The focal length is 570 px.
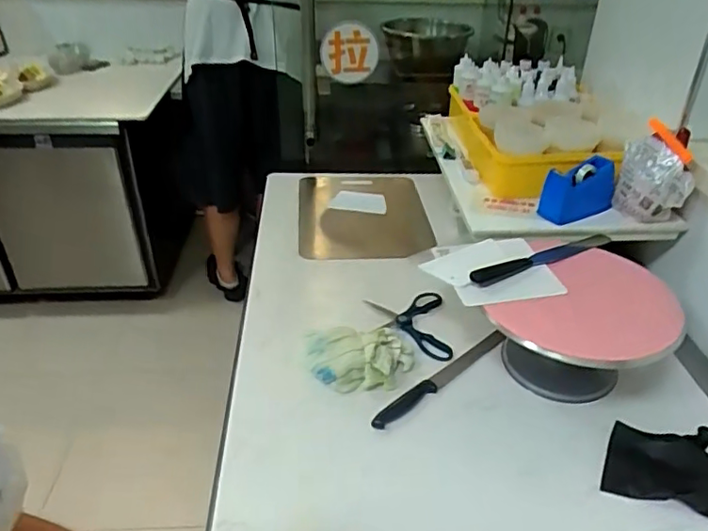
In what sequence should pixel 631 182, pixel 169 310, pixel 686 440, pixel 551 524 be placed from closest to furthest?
pixel 551 524 < pixel 686 440 < pixel 631 182 < pixel 169 310

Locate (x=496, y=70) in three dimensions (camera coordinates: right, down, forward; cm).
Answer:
(31.3, -42.8, 124.1)

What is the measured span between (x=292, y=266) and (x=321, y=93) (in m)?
1.53

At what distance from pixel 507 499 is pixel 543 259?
37.7 cm

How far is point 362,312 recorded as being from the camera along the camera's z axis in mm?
987

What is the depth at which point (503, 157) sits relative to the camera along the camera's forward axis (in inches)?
40.95

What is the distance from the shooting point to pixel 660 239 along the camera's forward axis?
100.1 cm

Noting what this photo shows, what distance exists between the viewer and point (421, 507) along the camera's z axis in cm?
71.1

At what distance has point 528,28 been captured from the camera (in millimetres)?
2379

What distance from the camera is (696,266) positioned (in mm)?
966

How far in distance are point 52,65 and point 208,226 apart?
0.91 metres

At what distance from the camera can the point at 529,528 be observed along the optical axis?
26.47 inches

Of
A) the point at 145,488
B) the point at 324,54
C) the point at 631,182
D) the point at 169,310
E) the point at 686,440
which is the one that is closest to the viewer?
the point at 686,440

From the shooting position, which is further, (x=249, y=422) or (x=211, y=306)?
(x=211, y=306)

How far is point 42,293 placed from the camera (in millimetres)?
2268

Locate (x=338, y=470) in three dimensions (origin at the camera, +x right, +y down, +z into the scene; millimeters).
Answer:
(-20, 269, 750)

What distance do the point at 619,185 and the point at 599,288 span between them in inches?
10.41

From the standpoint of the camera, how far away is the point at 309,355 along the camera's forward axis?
870 millimetres

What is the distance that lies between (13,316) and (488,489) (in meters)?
2.13

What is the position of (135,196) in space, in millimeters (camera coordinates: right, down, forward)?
(-823, -261, 2177)

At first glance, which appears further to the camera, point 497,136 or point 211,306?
point 211,306

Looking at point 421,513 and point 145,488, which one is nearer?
point 421,513

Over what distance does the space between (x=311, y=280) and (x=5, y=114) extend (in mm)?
1580
